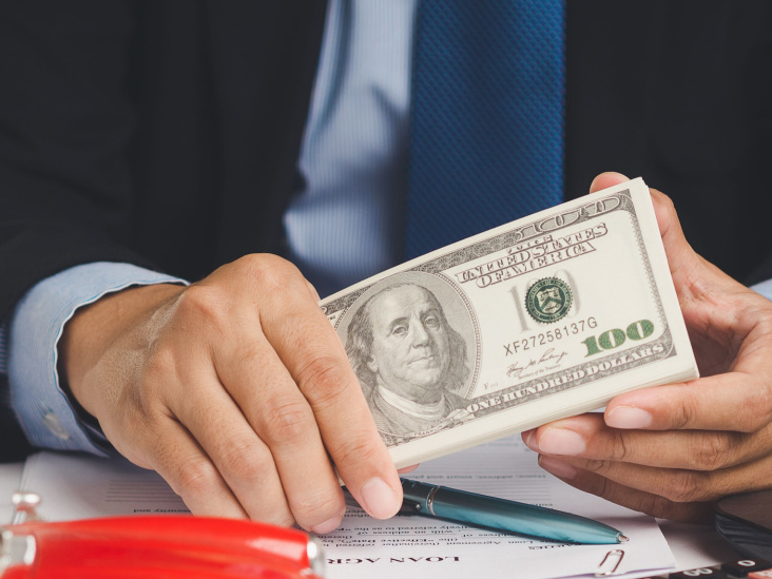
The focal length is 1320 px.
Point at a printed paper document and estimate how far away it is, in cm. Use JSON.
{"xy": [402, 538], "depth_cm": 51.6}
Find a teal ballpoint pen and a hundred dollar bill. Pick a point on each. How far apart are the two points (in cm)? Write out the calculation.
Teal ballpoint pen: at (503, 515), depth ≈ 51.8 cm
Hundred dollar bill: at (517, 326), depth ≈ 54.0 cm
Offset across the image ≈ 7.5 cm
Depth offset = 54.0 - 51.8 = 2.2 cm
Distance = sqrt(offset across the image^2 + depth offset^2) = sqrt(7.5^2 + 2.2^2) = 7.8 cm
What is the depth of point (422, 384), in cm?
53.7
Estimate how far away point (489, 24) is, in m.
0.714
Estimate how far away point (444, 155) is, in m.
0.735
